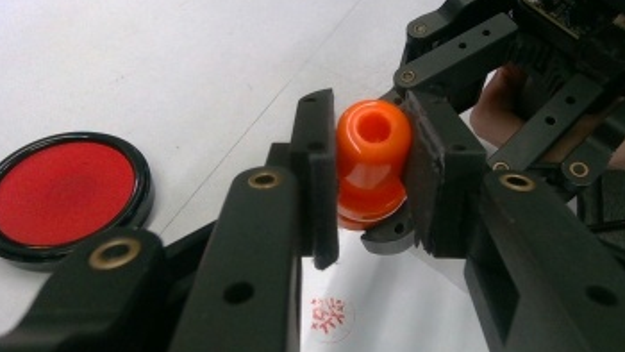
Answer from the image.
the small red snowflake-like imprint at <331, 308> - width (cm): 1.8
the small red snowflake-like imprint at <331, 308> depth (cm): 17.5
